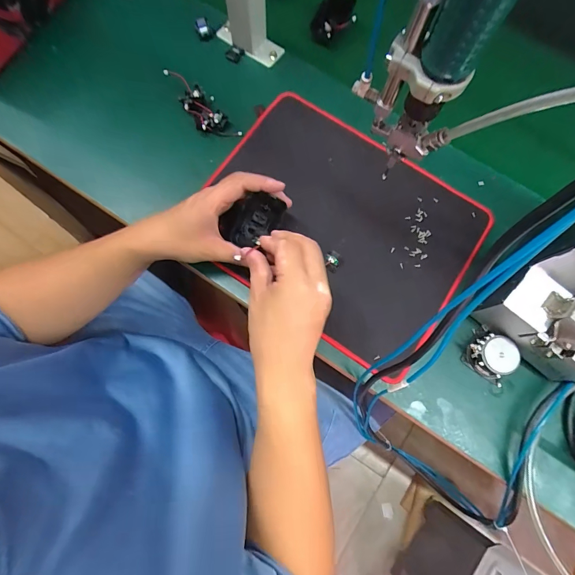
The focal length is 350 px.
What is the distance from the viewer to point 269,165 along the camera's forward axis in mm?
488

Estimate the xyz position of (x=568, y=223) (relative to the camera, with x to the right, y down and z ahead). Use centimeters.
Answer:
(13.2, -3.0, 16.5)

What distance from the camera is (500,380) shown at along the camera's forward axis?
42.1 centimetres

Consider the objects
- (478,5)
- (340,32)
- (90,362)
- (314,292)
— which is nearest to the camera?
(478,5)

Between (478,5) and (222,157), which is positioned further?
(222,157)

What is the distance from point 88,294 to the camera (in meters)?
0.408

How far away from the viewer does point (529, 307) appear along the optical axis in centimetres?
36.3

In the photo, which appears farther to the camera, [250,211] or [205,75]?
[205,75]

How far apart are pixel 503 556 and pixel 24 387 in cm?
85.1

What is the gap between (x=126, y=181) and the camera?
49.7 centimetres

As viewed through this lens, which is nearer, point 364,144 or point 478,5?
point 478,5

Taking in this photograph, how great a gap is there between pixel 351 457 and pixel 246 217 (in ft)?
3.044

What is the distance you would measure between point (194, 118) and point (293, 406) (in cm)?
38.7

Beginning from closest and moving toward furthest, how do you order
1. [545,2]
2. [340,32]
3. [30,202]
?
1. [30,202]
2. [340,32]
3. [545,2]

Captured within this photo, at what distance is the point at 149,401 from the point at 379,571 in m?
1.012

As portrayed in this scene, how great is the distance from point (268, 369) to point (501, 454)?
29.8 centimetres

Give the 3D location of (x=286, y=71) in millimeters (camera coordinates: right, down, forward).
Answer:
(-1, -323, 524)

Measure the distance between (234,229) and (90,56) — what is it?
1.137ft

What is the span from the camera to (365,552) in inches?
40.23

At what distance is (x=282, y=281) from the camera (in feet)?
1.049

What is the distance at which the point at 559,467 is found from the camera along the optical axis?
15.81 inches

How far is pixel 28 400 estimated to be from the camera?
0.907 feet

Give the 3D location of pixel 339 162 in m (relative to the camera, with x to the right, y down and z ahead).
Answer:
(0.073, -0.177, 0.495)
